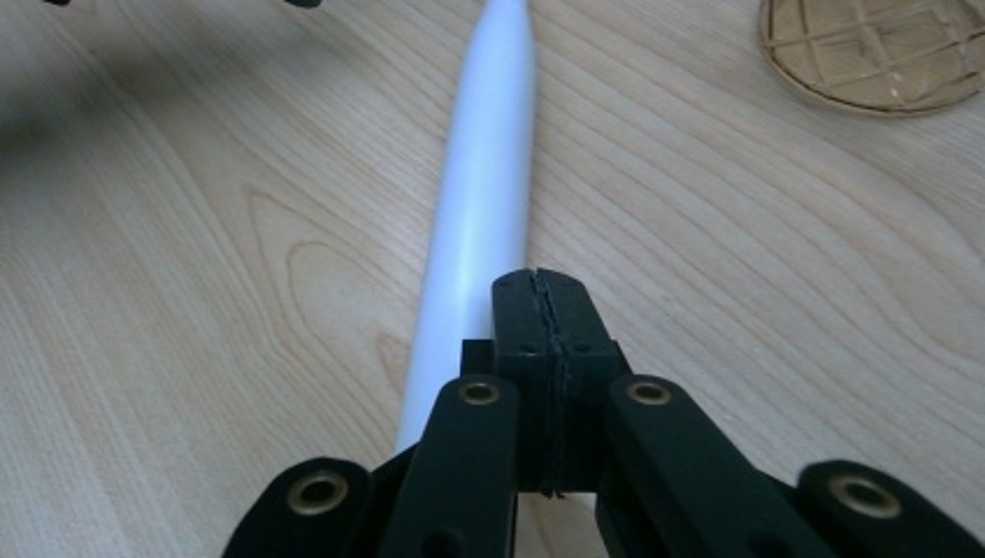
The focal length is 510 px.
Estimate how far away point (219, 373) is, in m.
0.137
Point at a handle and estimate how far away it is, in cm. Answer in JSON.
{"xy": [489, 175], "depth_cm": 13.2}
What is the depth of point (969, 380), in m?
0.116
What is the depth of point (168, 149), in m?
0.177
